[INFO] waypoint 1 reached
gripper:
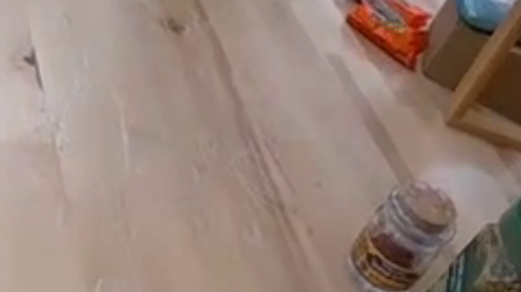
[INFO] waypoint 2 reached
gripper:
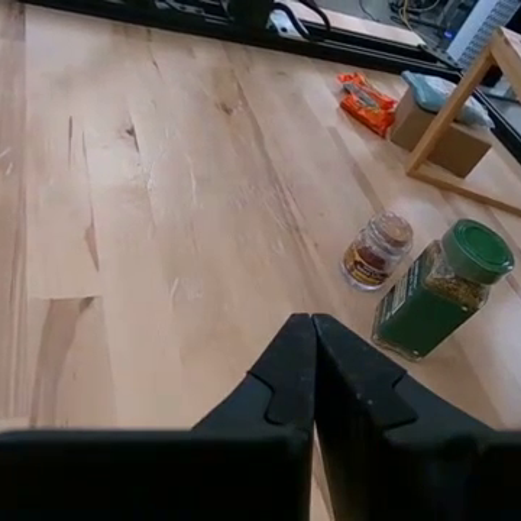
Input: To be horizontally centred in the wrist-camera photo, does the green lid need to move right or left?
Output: Left
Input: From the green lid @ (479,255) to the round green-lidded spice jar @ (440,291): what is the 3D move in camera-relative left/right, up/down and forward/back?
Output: Left 1.8 centimeters, down 2.3 centimeters, forward 1.6 centimeters
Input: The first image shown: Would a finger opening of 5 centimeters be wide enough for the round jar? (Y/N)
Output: Y
